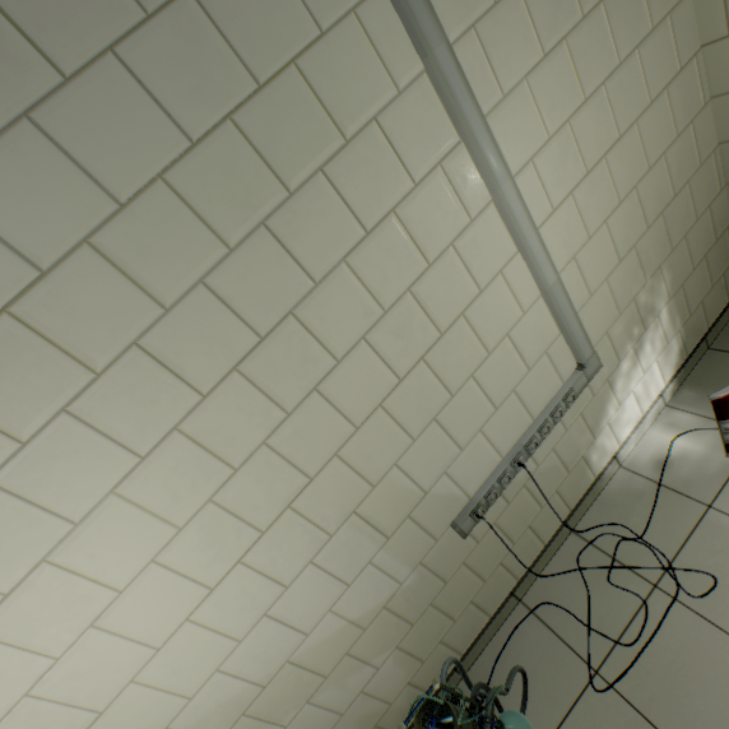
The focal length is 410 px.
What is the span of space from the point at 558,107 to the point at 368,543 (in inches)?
76.5

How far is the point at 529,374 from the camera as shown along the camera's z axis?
1.91 metres

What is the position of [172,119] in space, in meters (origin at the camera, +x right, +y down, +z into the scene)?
(-0.50, -0.64, 1.09)

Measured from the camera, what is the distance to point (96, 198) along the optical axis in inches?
41.7

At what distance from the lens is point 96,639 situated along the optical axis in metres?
1.30

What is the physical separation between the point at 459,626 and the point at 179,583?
1486 mm

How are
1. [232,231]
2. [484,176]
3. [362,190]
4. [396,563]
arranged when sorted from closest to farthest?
[232,231], [362,190], [484,176], [396,563]

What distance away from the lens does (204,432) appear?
1.31m

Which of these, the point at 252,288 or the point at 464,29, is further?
the point at 464,29

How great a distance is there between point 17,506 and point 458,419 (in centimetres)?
150

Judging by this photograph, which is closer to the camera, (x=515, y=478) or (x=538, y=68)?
(x=538, y=68)

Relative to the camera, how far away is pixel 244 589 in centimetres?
149

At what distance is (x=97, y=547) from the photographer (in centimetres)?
124

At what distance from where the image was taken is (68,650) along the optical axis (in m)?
1.27

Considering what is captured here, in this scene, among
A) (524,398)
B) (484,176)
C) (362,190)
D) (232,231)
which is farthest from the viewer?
(524,398)

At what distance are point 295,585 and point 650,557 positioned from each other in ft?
5.90

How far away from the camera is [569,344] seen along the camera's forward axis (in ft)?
6.45

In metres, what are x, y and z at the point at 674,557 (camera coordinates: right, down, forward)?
(1.55, 0.97, 1.96)

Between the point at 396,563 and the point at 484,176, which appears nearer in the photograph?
the point at 484,176

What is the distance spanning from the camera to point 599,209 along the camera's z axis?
1.86 metres

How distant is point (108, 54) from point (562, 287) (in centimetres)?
175

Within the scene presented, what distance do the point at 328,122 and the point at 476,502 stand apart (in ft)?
5.41

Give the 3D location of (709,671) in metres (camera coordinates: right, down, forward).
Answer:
(1.45, 1.29, 1.63)
